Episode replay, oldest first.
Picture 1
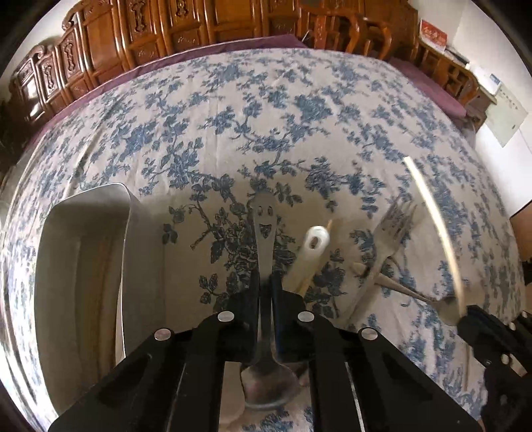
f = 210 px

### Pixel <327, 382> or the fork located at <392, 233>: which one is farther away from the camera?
fork located at <392, 233>

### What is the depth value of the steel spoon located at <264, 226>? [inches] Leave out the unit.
6.1

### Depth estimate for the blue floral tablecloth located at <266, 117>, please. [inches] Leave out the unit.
8.6

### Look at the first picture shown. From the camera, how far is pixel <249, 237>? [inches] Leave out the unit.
6.2

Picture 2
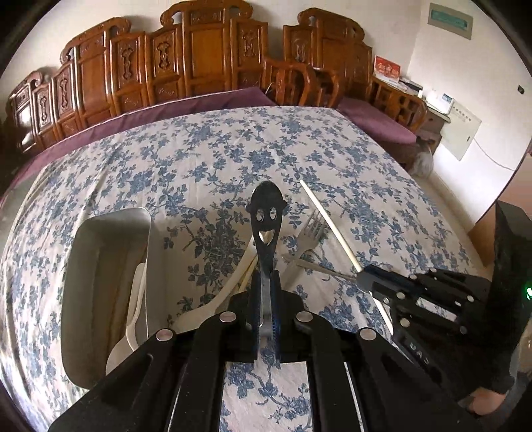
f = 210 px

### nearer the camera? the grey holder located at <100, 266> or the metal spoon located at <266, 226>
metal spoon

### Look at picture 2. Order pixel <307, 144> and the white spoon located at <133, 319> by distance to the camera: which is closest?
white spoon located at <133, 319>

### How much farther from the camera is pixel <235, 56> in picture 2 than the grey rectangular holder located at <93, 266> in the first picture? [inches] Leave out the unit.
27.8

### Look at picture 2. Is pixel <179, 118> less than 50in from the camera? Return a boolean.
True

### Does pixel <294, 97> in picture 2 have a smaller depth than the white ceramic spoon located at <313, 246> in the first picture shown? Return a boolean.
False

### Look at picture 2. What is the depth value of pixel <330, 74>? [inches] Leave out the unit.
24.5

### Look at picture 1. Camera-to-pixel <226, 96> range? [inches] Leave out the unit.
9.5

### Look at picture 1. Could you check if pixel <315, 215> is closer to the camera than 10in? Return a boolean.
True

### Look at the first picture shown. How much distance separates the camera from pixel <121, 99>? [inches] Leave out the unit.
10.8

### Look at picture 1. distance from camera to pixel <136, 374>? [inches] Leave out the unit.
1.8

